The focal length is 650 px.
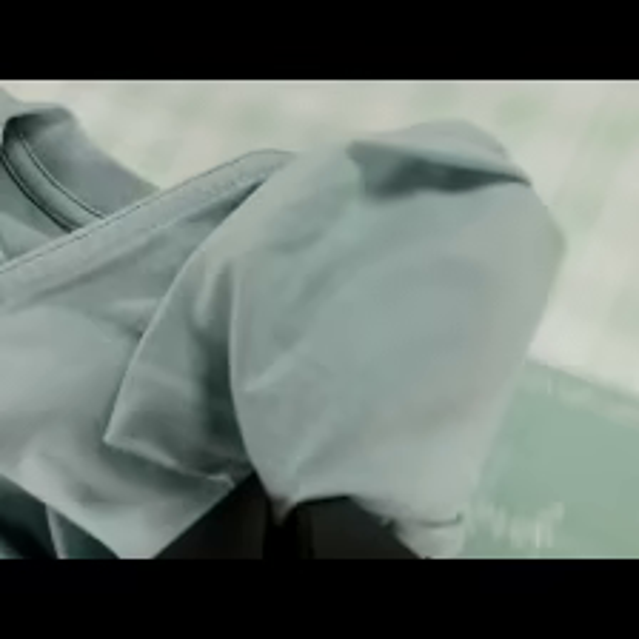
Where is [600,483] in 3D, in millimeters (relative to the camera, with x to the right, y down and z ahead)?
(236, 93, 480)

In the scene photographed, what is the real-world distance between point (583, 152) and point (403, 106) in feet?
0.521

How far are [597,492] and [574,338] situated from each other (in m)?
0.117

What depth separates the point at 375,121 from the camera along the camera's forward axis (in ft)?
1.957

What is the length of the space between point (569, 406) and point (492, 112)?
263 mm

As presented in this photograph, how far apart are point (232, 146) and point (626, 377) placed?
0.398 meters

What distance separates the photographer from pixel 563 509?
484 mm

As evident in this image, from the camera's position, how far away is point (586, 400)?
0.494 metres

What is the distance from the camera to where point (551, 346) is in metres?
0.510

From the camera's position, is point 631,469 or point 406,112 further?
point 406,112

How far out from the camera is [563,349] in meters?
0.507

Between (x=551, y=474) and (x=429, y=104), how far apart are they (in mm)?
338

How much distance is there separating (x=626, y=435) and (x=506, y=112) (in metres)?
0.289

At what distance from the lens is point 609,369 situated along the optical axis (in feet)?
1.622

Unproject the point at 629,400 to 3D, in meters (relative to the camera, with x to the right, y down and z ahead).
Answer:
(0.260, 0.033, 0.486)

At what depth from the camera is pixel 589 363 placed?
0.499m

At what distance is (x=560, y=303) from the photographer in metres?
0.515

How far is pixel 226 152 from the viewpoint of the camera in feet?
2.062

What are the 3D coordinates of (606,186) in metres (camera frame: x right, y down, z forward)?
(0.264, -0.136, 0.527)

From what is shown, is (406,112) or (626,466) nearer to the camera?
(626,466)
